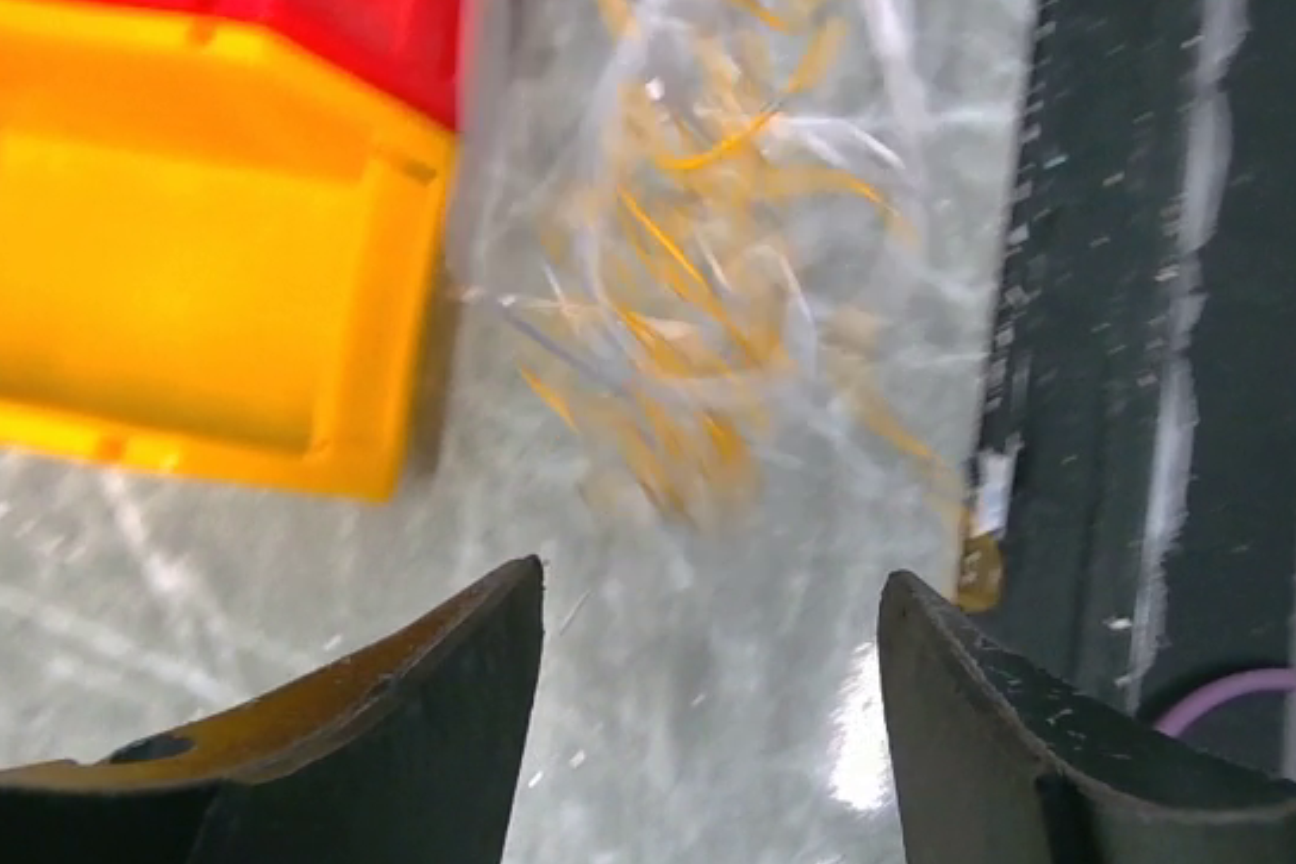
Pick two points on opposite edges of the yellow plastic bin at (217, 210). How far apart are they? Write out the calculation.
Physical size ≈ 12.1 cm
Edge pixels: (166, 469), (229, 22)
Apparent size = √((229 − 166)² + (469 − 22)²) = 451 px
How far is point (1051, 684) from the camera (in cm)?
9.8
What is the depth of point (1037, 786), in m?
0.069
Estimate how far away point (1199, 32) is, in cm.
34.5
